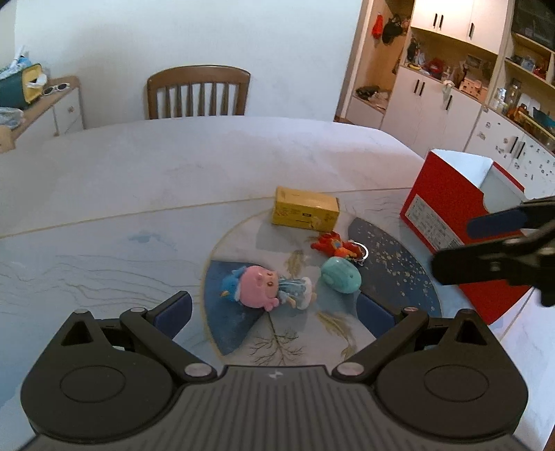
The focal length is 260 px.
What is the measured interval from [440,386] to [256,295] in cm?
16.0

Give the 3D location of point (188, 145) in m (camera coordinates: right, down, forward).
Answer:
(-0.145, -0.148, 0.406)

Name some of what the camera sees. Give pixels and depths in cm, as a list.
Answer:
- bench [139, 180]: 31.8 cm

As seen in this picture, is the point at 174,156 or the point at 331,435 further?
the point at 174,156

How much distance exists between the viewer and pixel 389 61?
231.5cm

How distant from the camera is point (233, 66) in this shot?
988 millimetres

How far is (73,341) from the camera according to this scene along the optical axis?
0.206 ft

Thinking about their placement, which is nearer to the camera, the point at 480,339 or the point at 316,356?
the point at 480,339

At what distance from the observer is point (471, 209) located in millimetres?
239

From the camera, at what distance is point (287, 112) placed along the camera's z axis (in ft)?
4.100

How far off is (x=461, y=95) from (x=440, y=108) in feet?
0.862

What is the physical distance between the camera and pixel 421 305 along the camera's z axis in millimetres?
239

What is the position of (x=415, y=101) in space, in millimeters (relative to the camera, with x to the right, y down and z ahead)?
(1326, -1232, 1953)

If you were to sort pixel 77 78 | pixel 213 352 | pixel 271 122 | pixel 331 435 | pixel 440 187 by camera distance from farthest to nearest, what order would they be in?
pixel 77 78
pixel 271 122
pixel 440 187
pixel 213 352
pixel 331 435

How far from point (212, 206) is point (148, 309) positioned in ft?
0.486

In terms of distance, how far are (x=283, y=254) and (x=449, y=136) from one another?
2.229 meters

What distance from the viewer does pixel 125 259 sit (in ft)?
0.737

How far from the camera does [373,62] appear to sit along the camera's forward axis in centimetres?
248.8
